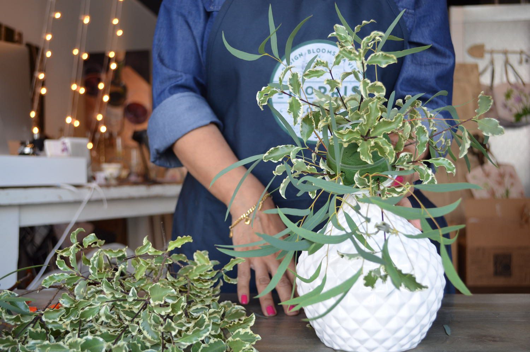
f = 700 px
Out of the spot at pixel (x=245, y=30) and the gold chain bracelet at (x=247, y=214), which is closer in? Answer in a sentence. The closer one is the gold chain bracelet at (x=247, y=214).
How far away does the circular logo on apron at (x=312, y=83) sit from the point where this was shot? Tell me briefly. 999 mm, roughly.
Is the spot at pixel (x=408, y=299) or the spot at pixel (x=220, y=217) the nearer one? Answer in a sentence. The nearer one is the spot at pixel (x=408, y=299).
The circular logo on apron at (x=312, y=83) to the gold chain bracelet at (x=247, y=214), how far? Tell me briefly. 252 mm or so.
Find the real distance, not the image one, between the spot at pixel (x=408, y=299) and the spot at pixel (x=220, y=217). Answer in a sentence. I'd say 480 mm.
